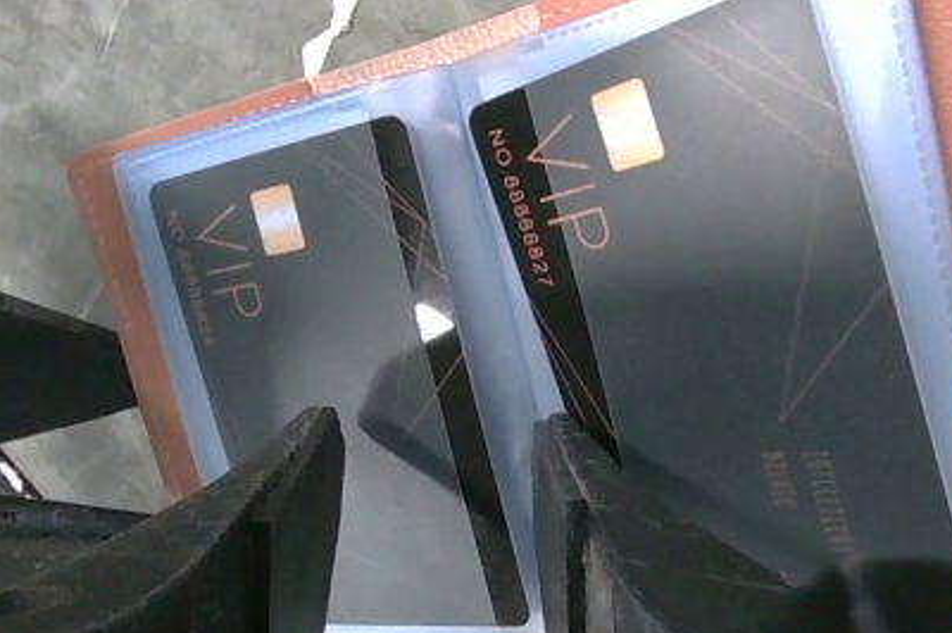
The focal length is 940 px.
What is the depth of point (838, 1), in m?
0.107
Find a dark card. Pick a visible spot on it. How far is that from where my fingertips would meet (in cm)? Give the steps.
Where the fingertips would meet: pixel (452, 420), depth ≈ 14.9 cm
Dark card: pixel (674, 179), depth ≈ 12.2 cm
Forward = object depth - fingertip depth = 12.2 - 14.9 = -2.7 cm
Right of the fingertips ≈ 2.9 cm
Down from the fingertips ≈ -3.4 cm
Straight-line distance = √(forward² + right² + down²) = √((-2.7)² + 2.9² + (-3.4)²) = 5.2 cm
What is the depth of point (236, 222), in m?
0.161
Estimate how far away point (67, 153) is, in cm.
20.9
